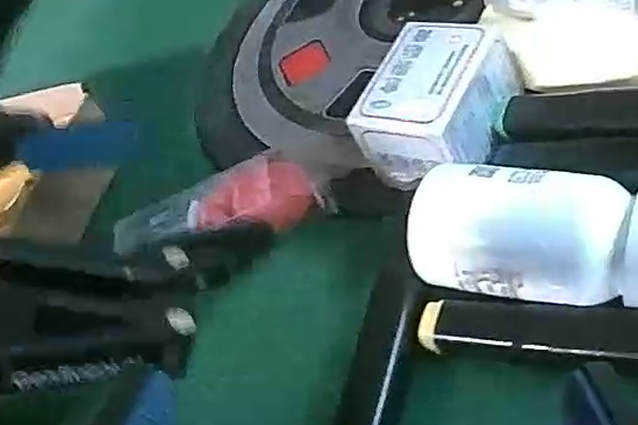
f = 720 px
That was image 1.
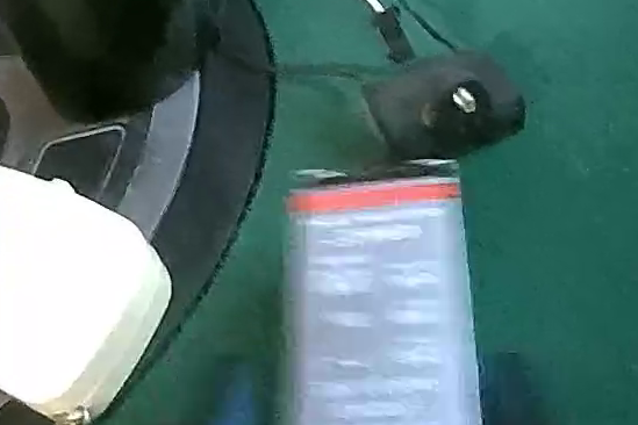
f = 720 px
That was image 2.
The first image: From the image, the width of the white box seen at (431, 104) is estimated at 4 centimetres.
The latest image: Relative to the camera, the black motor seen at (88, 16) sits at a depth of 17 centimetres.
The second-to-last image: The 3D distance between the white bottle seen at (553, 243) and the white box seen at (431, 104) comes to 6 centimetres.
